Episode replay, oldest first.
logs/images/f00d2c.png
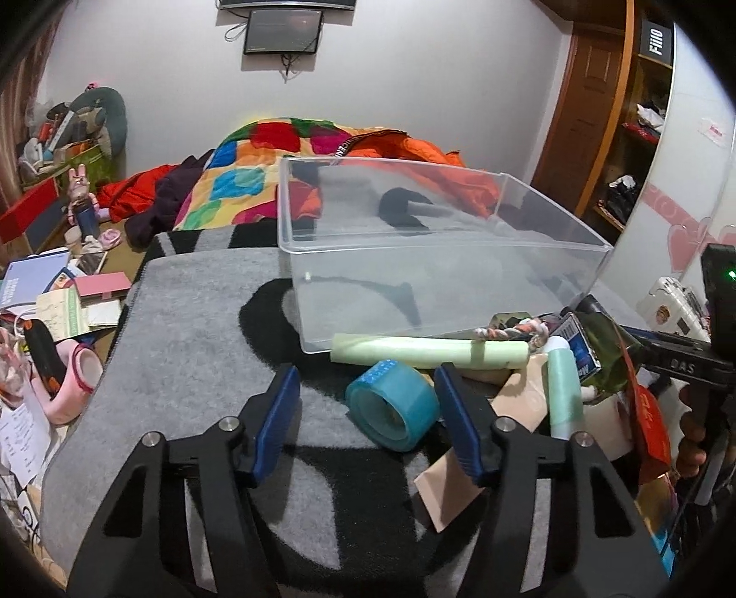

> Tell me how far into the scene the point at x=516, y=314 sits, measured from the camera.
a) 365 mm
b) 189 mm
b
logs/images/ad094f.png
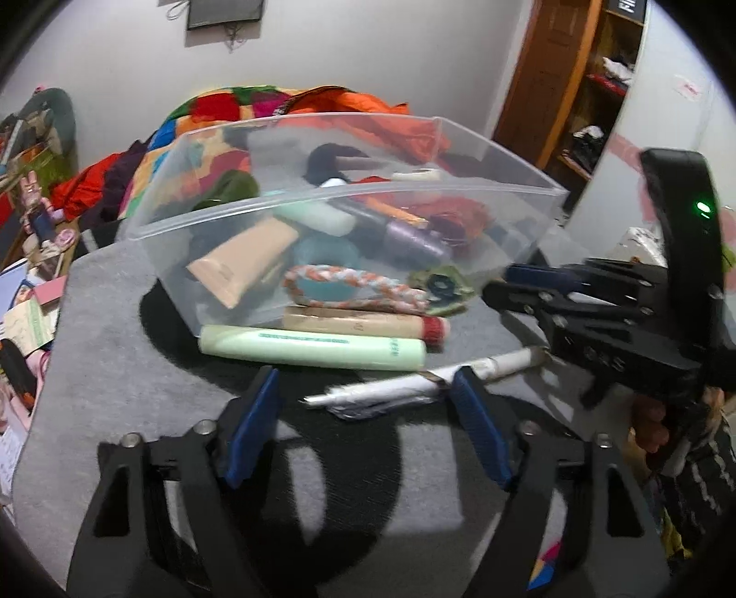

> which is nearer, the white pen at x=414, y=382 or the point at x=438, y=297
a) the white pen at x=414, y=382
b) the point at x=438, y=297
a
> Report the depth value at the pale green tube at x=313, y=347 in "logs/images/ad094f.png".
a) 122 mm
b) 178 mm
a
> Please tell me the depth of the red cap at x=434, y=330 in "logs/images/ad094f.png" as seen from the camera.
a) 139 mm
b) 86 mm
a
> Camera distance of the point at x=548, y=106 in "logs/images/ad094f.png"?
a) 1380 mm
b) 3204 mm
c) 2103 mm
a
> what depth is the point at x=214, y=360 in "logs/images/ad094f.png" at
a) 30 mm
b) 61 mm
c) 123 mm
c
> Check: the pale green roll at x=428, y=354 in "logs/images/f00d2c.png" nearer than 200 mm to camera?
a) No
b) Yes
b
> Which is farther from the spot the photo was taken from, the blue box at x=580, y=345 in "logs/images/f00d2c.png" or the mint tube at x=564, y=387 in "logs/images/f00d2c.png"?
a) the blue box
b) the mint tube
a
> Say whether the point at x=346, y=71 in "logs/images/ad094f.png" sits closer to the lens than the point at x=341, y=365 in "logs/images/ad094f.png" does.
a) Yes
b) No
b
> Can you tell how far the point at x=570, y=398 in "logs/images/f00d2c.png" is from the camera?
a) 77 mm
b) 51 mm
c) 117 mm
c
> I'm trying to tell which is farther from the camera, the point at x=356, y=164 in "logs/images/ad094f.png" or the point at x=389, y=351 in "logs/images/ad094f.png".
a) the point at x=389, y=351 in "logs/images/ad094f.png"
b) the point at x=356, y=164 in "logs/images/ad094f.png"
b
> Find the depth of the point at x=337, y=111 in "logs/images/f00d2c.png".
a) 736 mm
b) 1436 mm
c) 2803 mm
b
